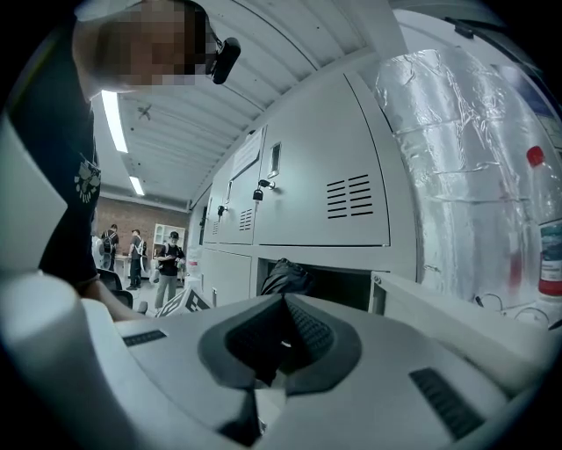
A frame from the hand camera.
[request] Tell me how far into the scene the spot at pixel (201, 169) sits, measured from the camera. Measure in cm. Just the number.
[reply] 238.1
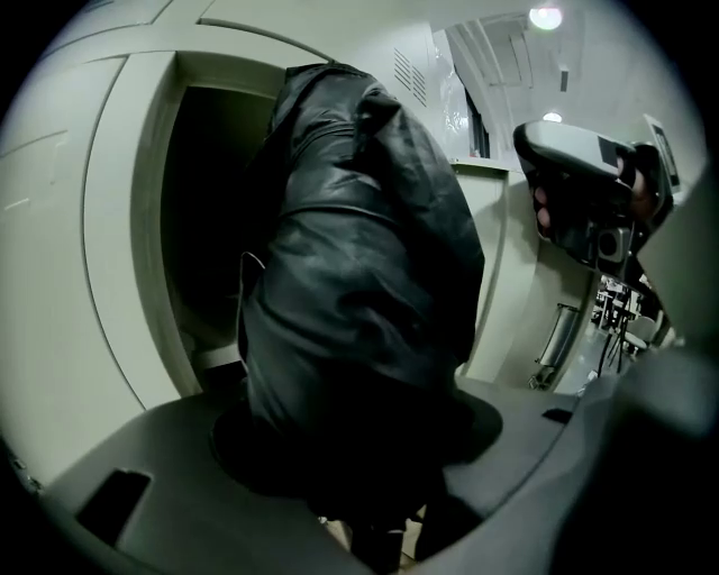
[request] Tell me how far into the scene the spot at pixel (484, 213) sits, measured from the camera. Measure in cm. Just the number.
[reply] 16.4
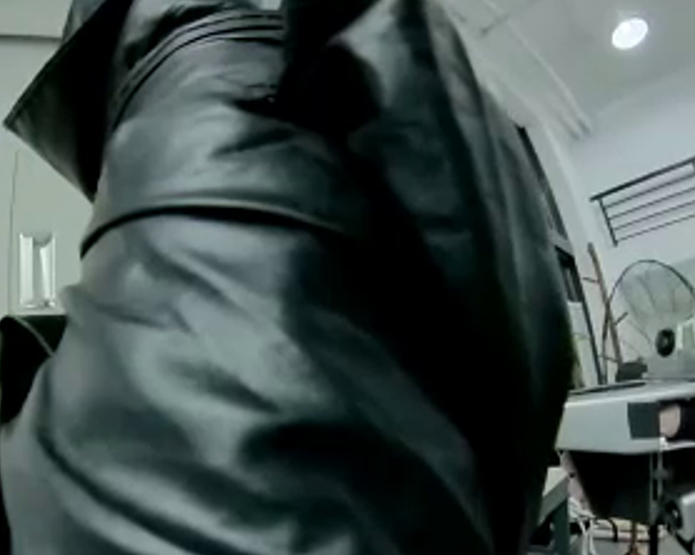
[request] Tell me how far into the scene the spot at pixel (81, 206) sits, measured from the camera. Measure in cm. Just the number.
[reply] 45.2
